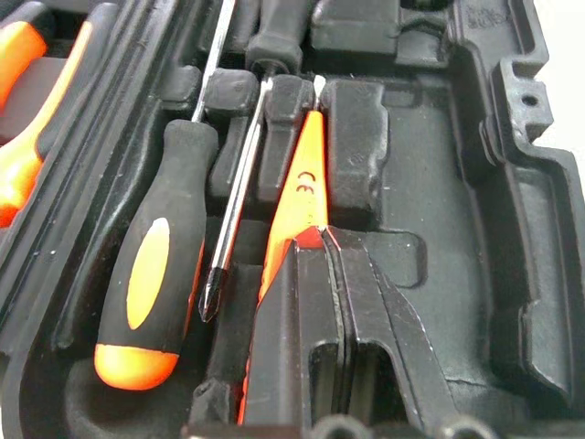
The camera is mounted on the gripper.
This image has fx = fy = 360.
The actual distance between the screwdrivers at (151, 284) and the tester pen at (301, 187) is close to 51 mm.
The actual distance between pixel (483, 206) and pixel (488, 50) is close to 62 mm.
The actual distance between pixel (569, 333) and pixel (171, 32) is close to 160 mm.
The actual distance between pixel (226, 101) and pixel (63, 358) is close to 92 mm.
